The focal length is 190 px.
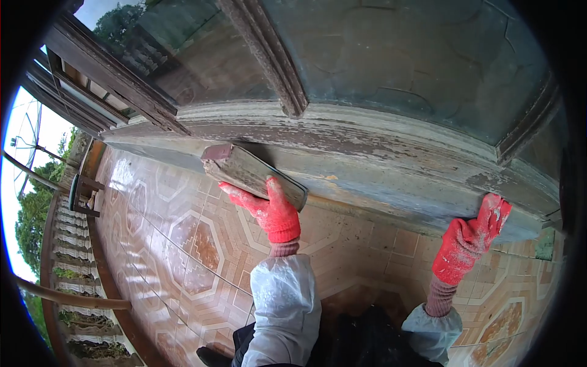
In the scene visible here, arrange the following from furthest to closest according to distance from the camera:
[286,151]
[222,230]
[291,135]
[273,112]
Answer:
[222,230] → [286,151] → [291,135] → [273,112]

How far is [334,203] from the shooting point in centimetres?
47.0

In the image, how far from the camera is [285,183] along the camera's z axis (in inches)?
12.80

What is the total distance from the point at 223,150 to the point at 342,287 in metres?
0.402

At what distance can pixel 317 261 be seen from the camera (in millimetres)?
441

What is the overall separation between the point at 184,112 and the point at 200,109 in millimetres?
44

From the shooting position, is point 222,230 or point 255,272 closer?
point 255,272

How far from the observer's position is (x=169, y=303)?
0.574 meters

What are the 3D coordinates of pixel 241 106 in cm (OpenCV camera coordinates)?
(-5.3, -9.3, 19.1)

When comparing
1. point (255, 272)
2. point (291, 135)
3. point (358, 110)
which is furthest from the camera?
point (255, 272)

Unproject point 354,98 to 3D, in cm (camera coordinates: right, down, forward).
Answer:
(5.4, -7.5, 13.6)

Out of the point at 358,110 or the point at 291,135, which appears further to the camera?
the point at 291,135

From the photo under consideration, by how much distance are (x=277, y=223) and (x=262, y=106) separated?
0.191m

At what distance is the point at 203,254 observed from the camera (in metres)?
0.570

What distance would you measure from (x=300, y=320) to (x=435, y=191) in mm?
318

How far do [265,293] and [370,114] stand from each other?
33.5cm

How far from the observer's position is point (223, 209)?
58.1 cm

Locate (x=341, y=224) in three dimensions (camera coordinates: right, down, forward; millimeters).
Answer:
(131, 88, 447)

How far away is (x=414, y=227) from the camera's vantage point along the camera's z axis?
37.1cm

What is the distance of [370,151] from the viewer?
17.7 cm

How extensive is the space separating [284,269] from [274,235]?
64mm

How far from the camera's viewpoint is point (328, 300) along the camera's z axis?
1.327 ft

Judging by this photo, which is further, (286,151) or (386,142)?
(286,151)
